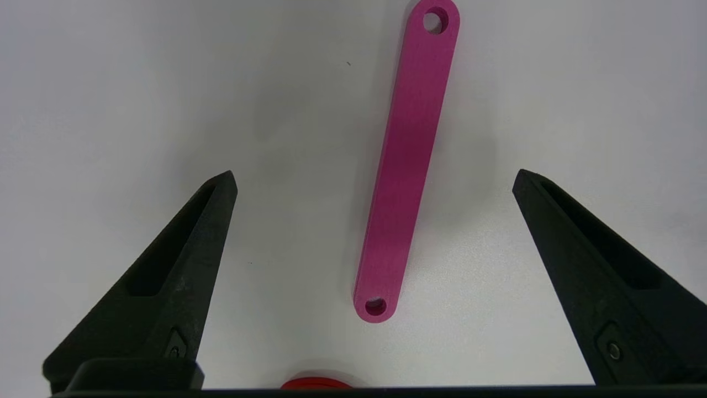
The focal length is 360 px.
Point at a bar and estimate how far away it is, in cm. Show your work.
Location: (406, 166)
Edge pixels: (381, 155), (429, 165)
Size in pixels = √((429 − 381)² + (165 − 155)²) = 49 px
Actual size ≈ 1.9 cm
Depth = focal length × actual size / size in pixels = 360 × 1.9 / 49 = 14.0 cm
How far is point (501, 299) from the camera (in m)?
0.16
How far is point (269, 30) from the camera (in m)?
0.13
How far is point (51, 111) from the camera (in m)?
0.14
